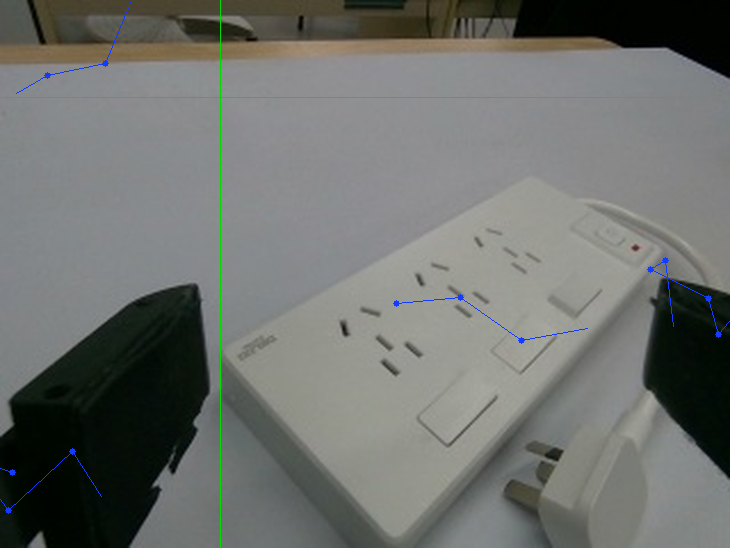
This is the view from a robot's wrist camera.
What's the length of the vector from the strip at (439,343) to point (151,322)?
5 inches
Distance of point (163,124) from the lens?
13 inches
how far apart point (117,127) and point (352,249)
7 inches
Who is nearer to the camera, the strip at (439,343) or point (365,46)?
the strip at (439,343)
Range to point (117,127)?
12 inches
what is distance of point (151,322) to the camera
3 inches
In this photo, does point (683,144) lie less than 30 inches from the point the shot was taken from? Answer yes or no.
yes
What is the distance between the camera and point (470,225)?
10 inches
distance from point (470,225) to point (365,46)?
15 inches
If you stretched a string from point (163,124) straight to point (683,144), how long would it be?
16 inches
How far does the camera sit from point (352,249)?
10 inches
